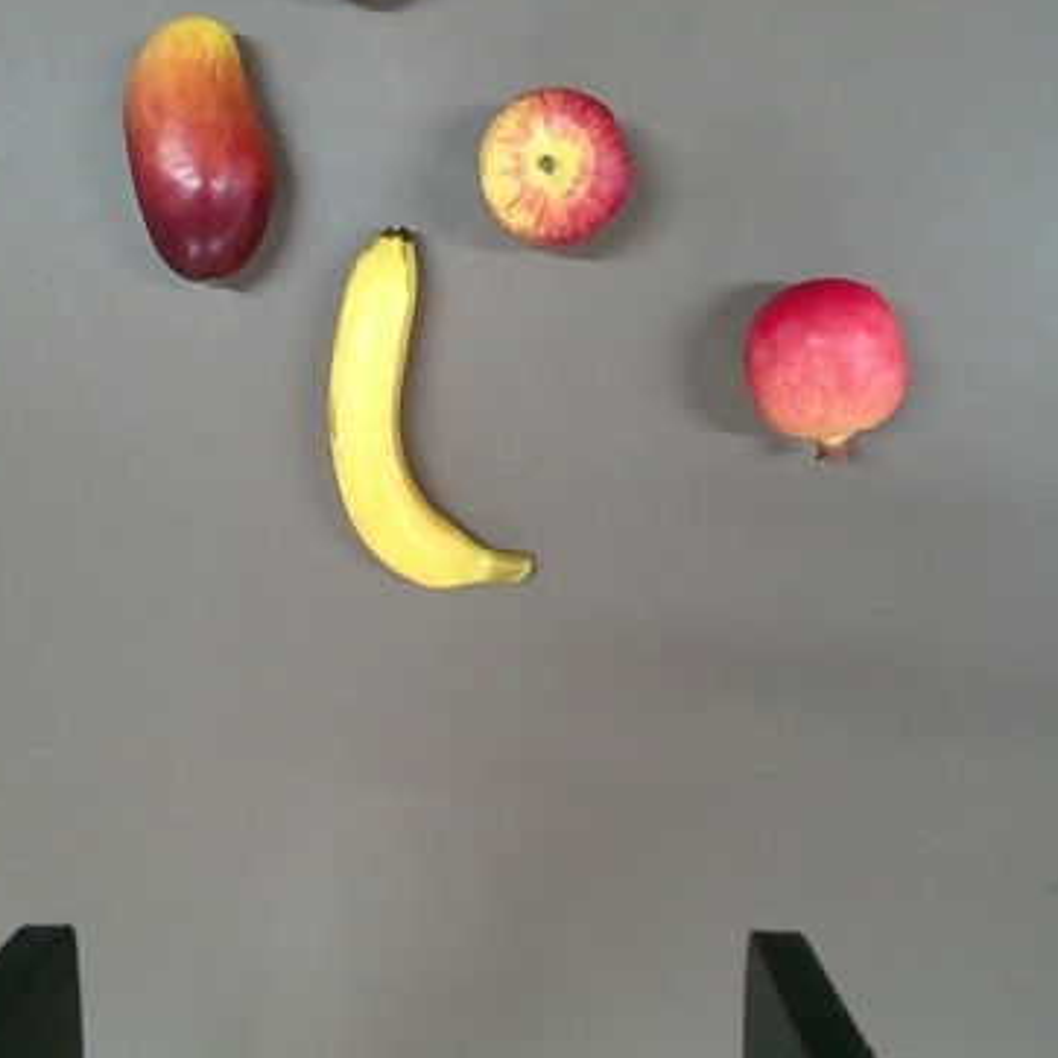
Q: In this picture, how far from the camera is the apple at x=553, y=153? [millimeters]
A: 511 mm.
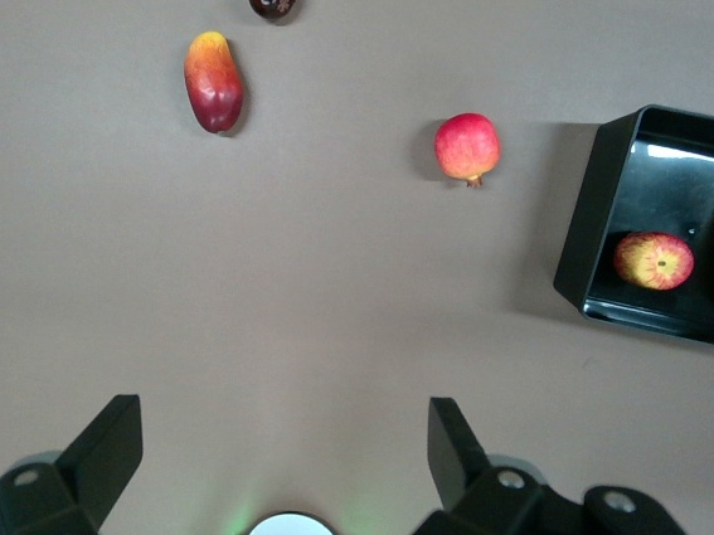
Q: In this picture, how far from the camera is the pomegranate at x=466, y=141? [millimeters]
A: 557 mm.
